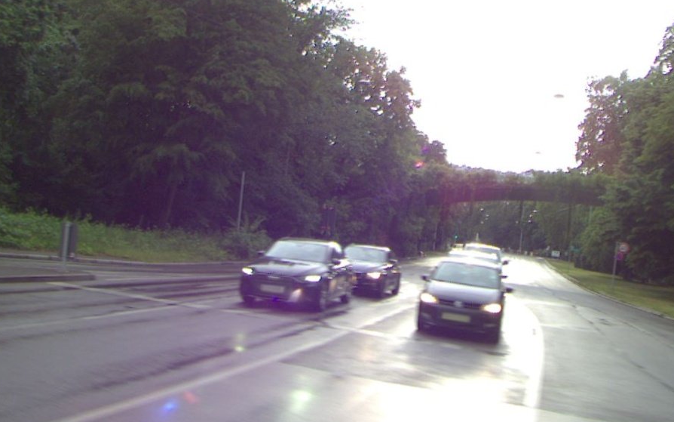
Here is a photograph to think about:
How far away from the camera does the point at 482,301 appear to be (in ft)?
45.1

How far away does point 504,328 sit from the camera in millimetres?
16907

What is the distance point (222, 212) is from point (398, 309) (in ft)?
91.7

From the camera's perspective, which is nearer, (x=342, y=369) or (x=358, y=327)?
(x=342, y=369)

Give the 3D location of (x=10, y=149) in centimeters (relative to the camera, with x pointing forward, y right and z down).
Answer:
(3749, -1630, -295)

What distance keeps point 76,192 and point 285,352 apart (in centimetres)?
3427

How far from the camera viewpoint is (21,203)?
1474 inches

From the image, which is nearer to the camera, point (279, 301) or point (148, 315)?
point (148, 315)

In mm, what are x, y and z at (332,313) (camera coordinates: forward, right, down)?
(15743, -82, 2103)

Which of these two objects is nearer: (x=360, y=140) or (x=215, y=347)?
(x=215, y=347)

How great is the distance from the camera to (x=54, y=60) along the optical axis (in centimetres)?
3895

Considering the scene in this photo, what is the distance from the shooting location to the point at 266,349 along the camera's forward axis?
10.1 meters

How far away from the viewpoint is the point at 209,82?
116ft

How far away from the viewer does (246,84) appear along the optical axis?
35.3 m

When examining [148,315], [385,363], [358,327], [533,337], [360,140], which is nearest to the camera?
[385,363]

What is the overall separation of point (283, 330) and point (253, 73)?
24812mm

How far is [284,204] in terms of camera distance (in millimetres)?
45958

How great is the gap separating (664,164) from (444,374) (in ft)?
139

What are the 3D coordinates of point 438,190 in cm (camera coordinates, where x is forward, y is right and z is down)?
(6802, 926, -175)

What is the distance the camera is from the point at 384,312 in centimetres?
1722

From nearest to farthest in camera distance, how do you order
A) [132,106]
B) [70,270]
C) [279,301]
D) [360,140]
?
[279,301]
[70,270]
[132,106]
[360,140]

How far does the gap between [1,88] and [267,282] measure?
2191 cm

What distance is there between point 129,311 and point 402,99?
180ft
